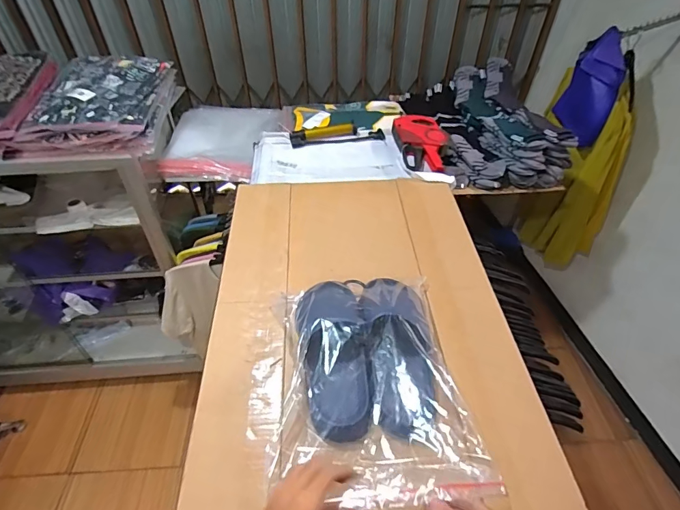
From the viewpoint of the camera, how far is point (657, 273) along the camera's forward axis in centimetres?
149.0

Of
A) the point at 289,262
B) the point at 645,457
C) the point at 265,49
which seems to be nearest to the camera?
the point at 289,262

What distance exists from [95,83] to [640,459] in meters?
2.074

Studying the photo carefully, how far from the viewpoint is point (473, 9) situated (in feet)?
6.445

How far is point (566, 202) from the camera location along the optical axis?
1.532 m

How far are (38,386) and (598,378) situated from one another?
217.1 cm

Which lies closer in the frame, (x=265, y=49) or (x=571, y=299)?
(x=571, y=299)

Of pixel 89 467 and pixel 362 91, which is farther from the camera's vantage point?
pixel 362 91

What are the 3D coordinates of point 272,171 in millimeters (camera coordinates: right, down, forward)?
(-170, -210, 1041)

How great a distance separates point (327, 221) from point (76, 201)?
79.4cm

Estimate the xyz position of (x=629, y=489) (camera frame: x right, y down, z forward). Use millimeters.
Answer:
(939, 764, 1350)

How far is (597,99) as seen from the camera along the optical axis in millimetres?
1366

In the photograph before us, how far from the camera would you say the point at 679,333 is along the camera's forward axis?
4.682ft

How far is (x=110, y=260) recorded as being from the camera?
61.03 inches

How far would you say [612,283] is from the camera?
5.357 ft

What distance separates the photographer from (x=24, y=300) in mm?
1508

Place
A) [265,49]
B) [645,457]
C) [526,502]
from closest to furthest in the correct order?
[526,502] → [645,457] → [265,49]

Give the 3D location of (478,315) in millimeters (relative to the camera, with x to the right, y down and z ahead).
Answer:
(240, 105, 719)

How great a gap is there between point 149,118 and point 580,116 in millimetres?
1383

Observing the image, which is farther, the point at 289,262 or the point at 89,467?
the point at 89,467

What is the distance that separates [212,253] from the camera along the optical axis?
47.19 inches

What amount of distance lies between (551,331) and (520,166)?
92.1 centimetres

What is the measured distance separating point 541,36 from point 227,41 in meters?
1.526
